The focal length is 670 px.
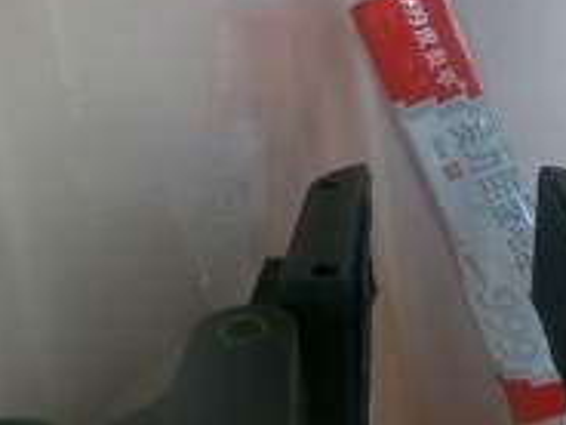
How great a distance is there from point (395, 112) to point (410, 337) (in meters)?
0.06

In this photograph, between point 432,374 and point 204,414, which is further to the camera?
point 432,374

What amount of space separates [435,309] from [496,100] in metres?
0.06

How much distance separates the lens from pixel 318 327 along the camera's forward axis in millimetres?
76

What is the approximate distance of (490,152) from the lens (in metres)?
0.14

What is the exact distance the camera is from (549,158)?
0.15m

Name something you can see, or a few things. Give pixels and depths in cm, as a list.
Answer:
- tube (453,167): 14.7 cm

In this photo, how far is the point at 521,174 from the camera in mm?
156

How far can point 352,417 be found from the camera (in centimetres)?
7.9

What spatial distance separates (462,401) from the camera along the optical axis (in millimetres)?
175

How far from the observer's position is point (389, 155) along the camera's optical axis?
6.57 inches

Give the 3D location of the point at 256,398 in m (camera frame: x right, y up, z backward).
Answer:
(-0.002, -0.017, -0.062)

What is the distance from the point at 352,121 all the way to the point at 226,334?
103 mm

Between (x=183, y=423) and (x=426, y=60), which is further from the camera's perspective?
(x=426, y=60)

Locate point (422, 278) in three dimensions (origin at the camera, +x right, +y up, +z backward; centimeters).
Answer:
(3.7, -1.7, -17.1)

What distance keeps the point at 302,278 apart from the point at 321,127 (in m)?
0.09

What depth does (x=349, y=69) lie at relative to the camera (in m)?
0.16

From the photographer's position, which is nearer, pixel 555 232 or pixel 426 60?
pixel 555 232
